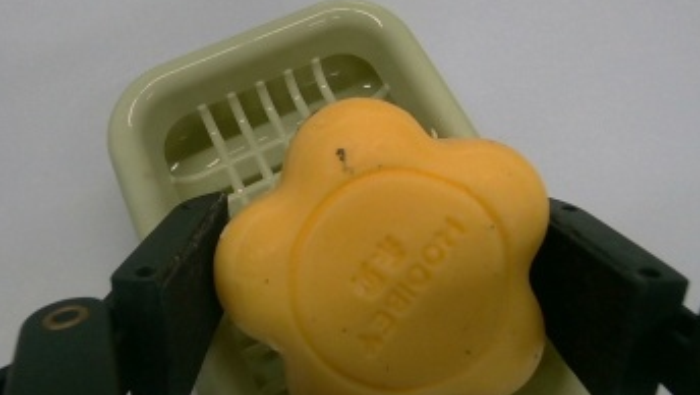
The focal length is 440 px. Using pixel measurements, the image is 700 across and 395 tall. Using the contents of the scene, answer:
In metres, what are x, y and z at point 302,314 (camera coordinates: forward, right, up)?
(0.068, -0.008, -0.018)

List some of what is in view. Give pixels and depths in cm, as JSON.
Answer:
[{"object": "orange flower-shaped soap", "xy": [383, 281], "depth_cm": 6.8}, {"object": "pale green soap dish", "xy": [139, 119], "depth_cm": 10.9}]

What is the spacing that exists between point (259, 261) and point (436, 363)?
3.2 cm

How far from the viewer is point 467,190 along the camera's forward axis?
0.226ft

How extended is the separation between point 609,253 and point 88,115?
0.148m

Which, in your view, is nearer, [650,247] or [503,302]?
[503,302]

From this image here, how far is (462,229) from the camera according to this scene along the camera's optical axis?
0.225ft

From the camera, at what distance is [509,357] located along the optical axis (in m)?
0.074

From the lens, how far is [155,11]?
152 mm

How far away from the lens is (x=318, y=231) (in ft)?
0.225

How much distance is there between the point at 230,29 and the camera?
0.153 m

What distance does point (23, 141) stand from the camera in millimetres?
135

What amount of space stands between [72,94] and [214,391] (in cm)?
11.0

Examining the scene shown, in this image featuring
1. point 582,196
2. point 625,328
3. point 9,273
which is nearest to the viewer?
point 625,328

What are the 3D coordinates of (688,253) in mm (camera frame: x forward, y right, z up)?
(142, 105, -17)

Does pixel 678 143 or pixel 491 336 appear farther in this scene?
pixel 678 143

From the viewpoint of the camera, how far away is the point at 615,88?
0.517 ft

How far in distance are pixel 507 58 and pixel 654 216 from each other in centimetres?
7.0
